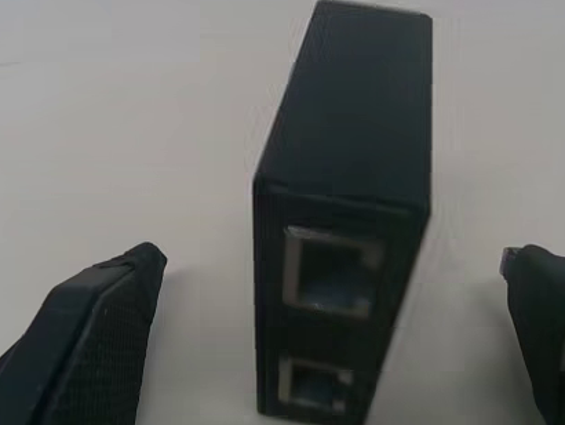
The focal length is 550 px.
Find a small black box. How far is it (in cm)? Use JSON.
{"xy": [350, 196], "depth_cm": 6.2}
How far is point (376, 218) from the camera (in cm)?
6.2
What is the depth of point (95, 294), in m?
0.073
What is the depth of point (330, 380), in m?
0.084
